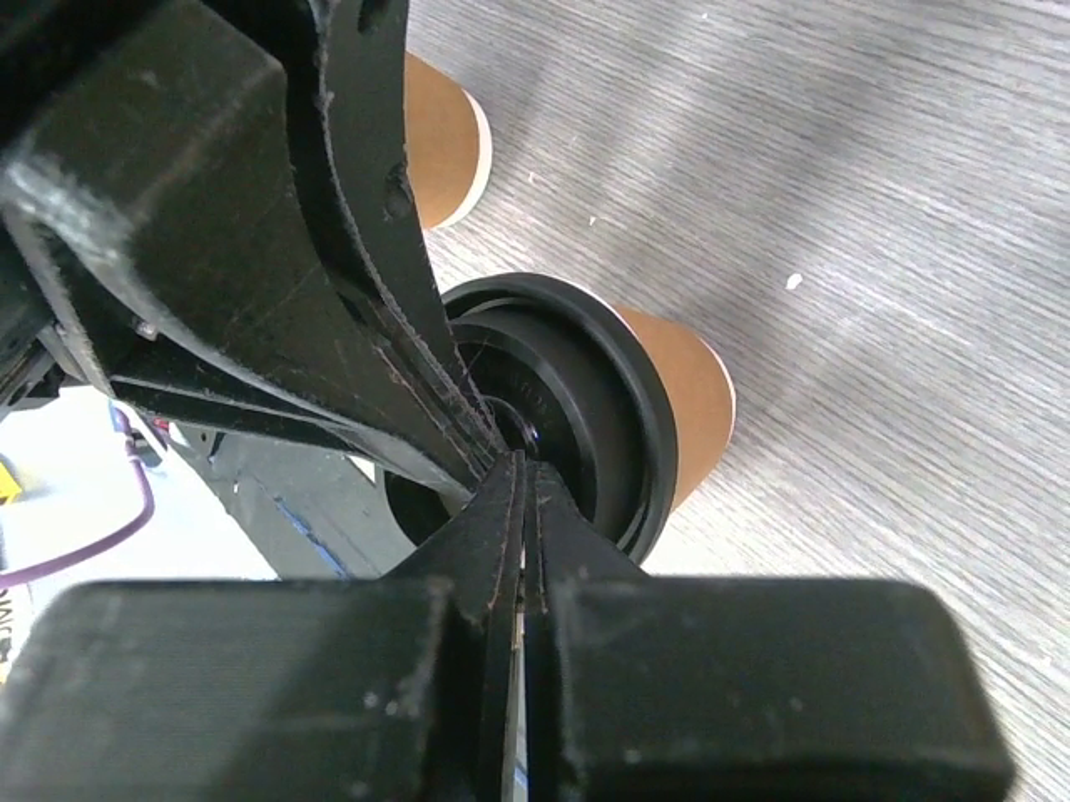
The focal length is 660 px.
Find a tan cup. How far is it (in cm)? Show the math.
Position in the image: (447, 132)
Edges: (445, 75), (452, 222)
Apparent span = sqrt((452 - 445)^2 + (222 - 75)^2) = 147 px
Physical span ≈ 5.7 cm
Depth = focal length * physical span / apparent span = 660 * 5.7 / 147 = 25.6 cm
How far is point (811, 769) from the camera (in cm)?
2.9
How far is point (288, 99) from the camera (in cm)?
7.2
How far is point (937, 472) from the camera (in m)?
0.198
